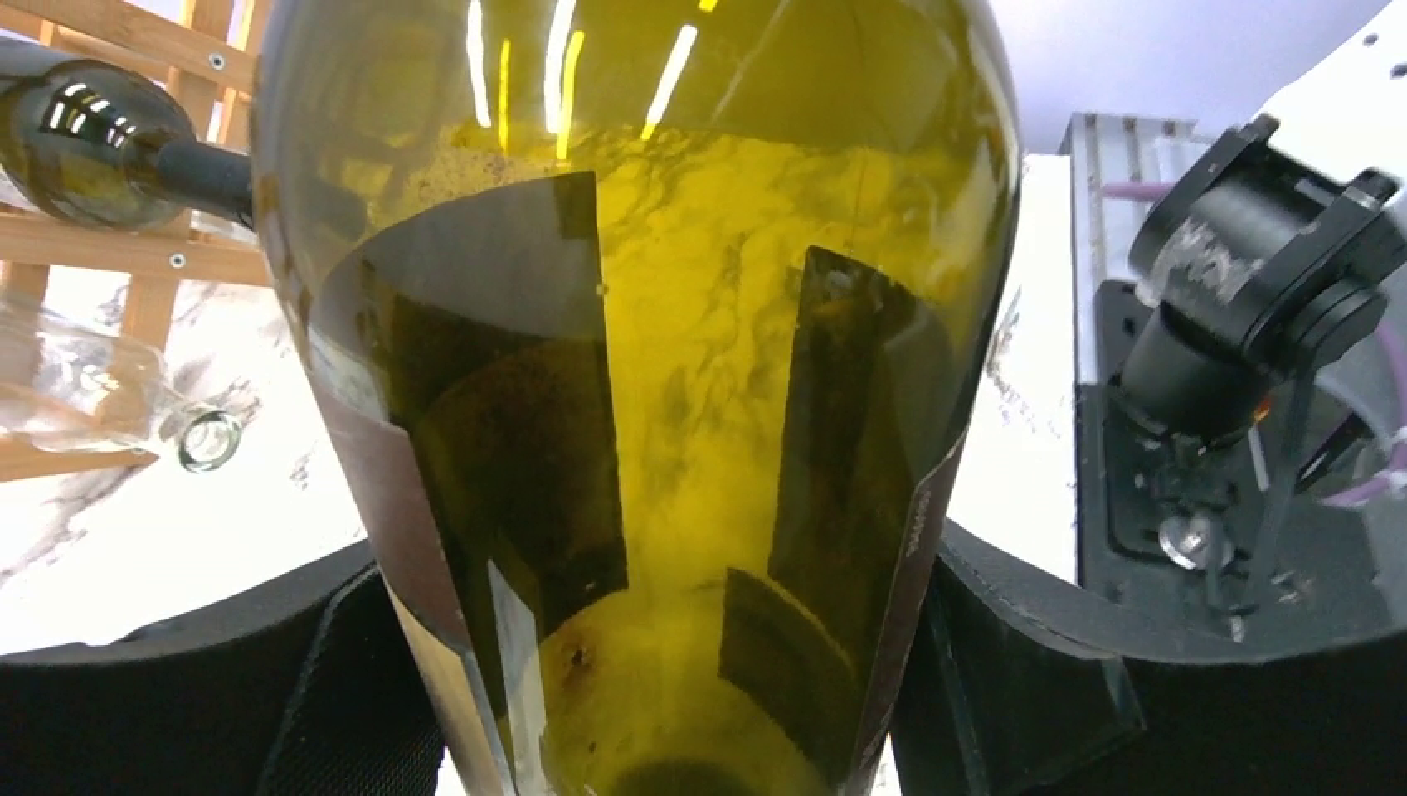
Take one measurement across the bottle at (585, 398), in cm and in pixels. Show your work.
Physical span ≈ 6.4 cm
Edge pixels: (317, 398), (973, 398)
Span in pixels = 973 - 317 = 656 px
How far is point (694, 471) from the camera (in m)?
0.063
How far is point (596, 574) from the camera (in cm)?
6.6
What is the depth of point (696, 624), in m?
0.069
